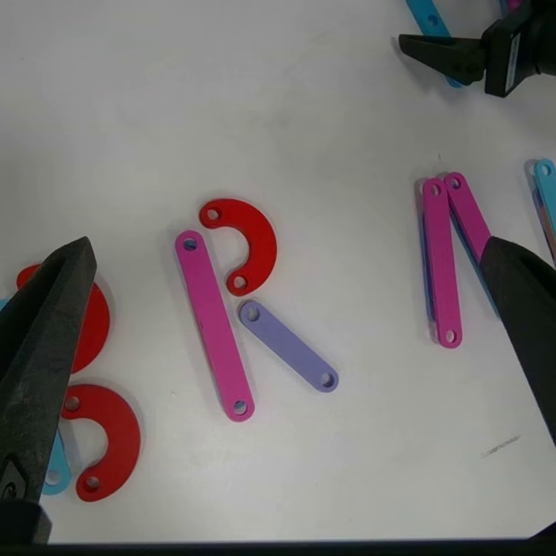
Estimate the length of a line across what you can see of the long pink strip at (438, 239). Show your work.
Real size ≈ 13.0 cm
Opposite edges: (432, 178), (449, 347)
Size in the image = sqrt((449 - 432)^2 + (347 - 178)^2) = 170 px
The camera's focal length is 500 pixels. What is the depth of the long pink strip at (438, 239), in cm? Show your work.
Depth = focal length * real size / size in the image = 500 * 13.0 / 170 = 38.2 cm
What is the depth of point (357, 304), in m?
0.37
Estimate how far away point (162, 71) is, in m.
0.35
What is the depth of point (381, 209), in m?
0.38
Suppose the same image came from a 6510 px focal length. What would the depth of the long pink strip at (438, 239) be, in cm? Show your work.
Depth = focal length * real size / size in the image = 6510 * 13.0 / 170 = 497.8 cm
